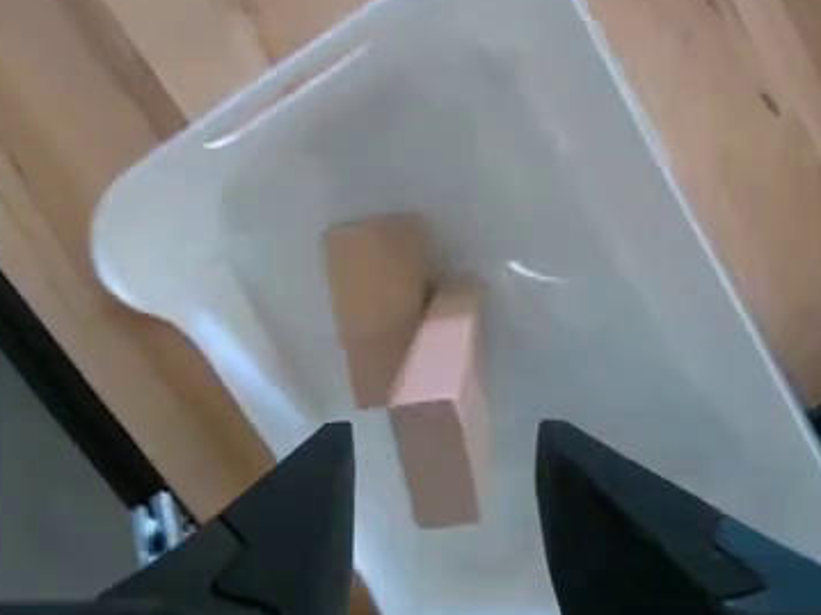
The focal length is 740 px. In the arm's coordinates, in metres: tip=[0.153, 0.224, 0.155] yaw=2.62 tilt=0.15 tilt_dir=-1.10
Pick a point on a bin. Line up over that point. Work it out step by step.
Bin: pixel (641, 323)
Spot straight below the gripper: (468, 249)
Error right in the image ≈ 0.064 m
Error up in the image ≈ -0.027 m
Image right, in the arm's axes = (cos(yaw), sin(yaw)) = (cos(2.62), sin(2.62)) = (-0.867, 0.498)
Image up, in the arm's axes = (-sin(yaw), cos(yaw)) = (-0.498, -0.867)
Move = error right * image right + error up * image up = 0.064 * (-0.867, 0.498) + (-0.027) * (-0.498, -0.867) = (-0.042, 0.055) m
Goal = tip + move = (0.153, 0.224) + (-0.042, 0.055) = (0.111, 0.279) m
Length of the move = sqrt((-0.042)^2 + 0.055^2) = 0.069 m
Lined up before moving (within 0.02 m)? 0.069 >= 0.02, so no
